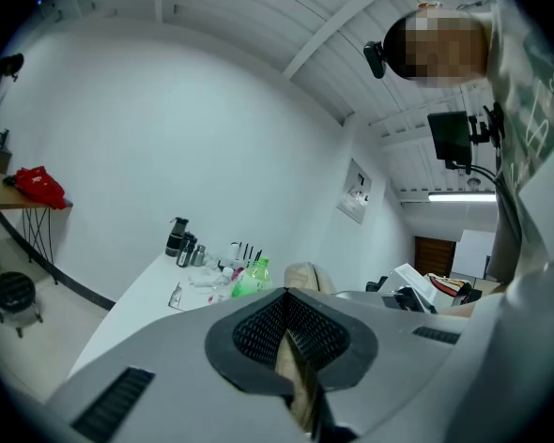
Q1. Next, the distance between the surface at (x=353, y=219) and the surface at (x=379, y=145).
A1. ~1.25 m

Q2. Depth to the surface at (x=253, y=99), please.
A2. ~1.05 m

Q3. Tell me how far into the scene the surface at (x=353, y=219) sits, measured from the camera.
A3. ~1.39 m

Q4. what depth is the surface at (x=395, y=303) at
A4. ~0.10 m

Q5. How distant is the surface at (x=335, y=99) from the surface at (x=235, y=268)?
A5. ~2.14 m

